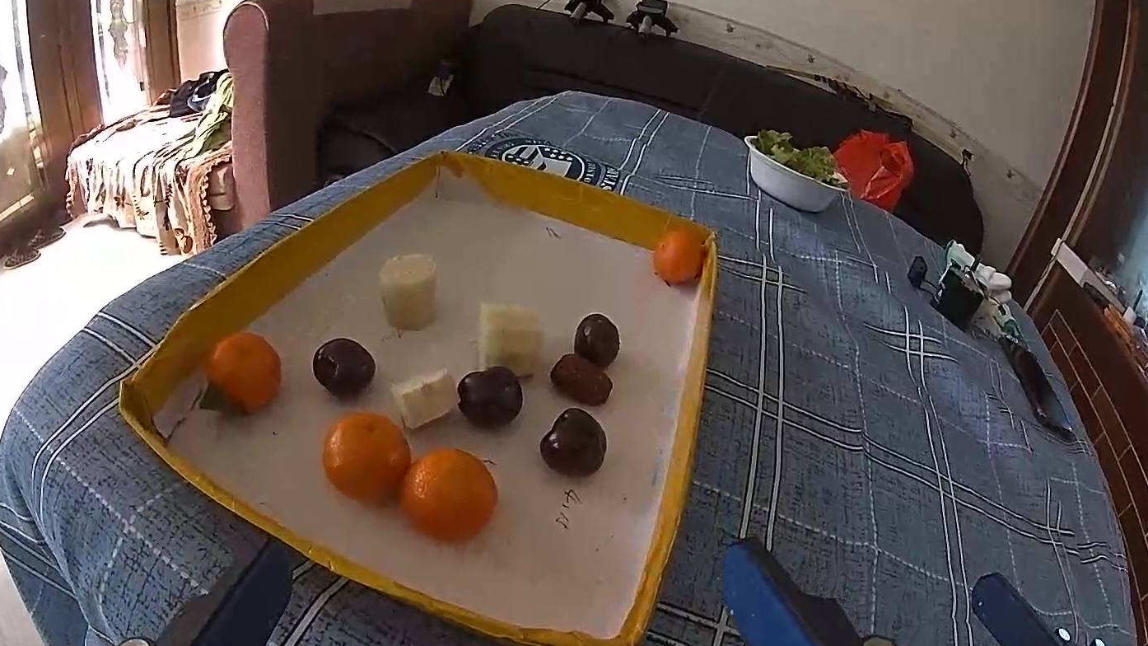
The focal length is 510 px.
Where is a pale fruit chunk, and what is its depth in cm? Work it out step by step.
Pixel: (410, 274)
Opposite edges: (407, 255), (407, 329)
Span in pixels = 329 - 255 = 74 px
Real span ≈ 4.1 cm
Depth = focal length * real span / span in pixels = 510 * 4.1 / 74 = 28.3 cm
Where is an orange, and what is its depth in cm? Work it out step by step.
Pixel: (447, 498)
Opposite edges: (406, 474), (490, 516)
Span in pixels = sqrt((490 - 406)^2 + (516 - 474)^2) = 94 px
Real span ≈ 3.5 cm
Depth = focal length * real span / span in pixels = 510 * 3.5 / 94 = 19.0 cm
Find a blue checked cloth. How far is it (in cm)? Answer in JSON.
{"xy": [877, 442], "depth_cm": 26.7}
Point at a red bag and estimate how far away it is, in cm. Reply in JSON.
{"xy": [877, 166], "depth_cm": 85.2}
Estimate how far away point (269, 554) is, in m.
0.092
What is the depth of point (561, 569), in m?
0.189
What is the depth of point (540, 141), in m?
0.524
